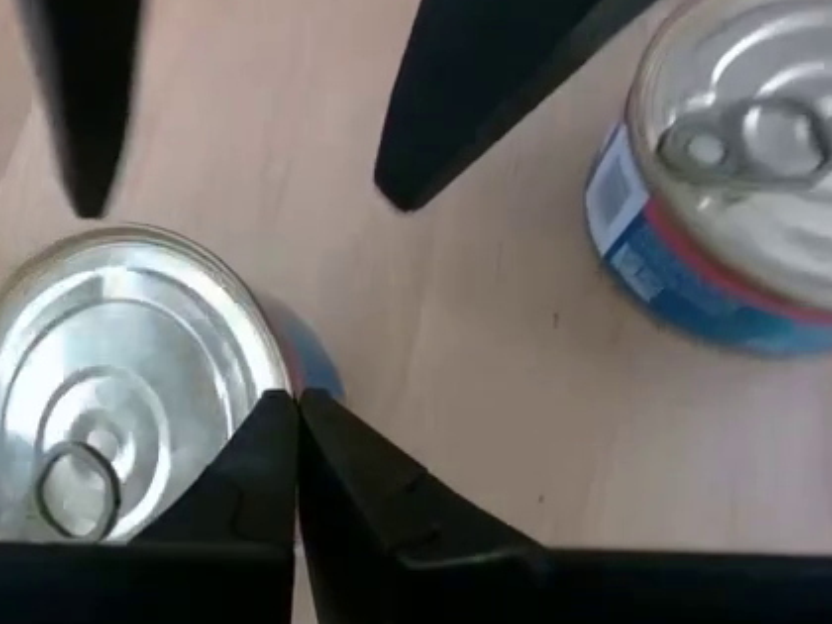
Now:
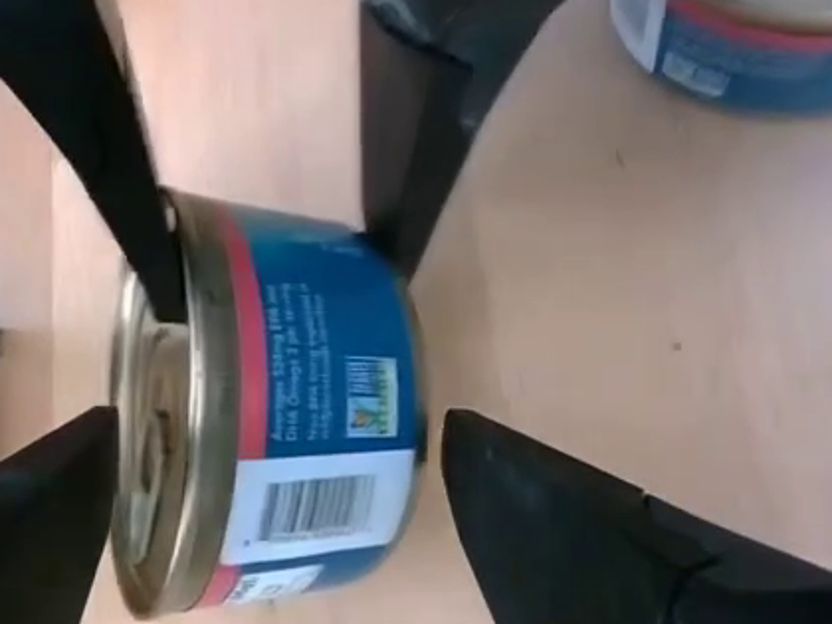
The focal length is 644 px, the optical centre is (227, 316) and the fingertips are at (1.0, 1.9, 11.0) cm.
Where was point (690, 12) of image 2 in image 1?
[656, 221]
